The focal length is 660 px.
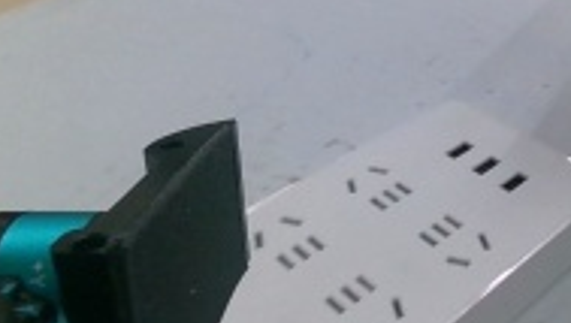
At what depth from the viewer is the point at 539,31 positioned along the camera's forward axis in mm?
404

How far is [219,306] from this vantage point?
0.098m

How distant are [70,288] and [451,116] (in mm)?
230

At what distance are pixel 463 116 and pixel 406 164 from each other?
0.043m

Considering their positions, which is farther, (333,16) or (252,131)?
(333,16)

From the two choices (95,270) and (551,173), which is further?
(551,173)

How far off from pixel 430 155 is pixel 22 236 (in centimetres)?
19.5

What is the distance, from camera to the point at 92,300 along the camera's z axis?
2.89 inches

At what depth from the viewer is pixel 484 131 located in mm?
269

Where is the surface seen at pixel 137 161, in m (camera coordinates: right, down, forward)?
(-0.066, 0.000, 0.323)

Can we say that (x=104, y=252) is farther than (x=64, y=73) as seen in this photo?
No

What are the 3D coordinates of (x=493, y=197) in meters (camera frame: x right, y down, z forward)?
(0.078, 0.014, 0.236)

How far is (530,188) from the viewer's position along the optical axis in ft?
0.780

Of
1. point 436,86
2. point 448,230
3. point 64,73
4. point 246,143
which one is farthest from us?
point 64,73

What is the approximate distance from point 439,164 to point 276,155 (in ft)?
0.296

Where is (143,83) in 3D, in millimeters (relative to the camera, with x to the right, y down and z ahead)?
(-74, -43, 379)

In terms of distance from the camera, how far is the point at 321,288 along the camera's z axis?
21.1 centimetres

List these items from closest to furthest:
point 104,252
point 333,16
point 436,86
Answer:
point 104,252, point 436,86, point 333,16

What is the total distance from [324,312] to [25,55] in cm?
28.4

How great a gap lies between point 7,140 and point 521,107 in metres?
0.256

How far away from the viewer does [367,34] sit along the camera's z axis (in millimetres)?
410

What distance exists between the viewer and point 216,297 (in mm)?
97

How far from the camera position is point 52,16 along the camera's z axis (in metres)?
0.456
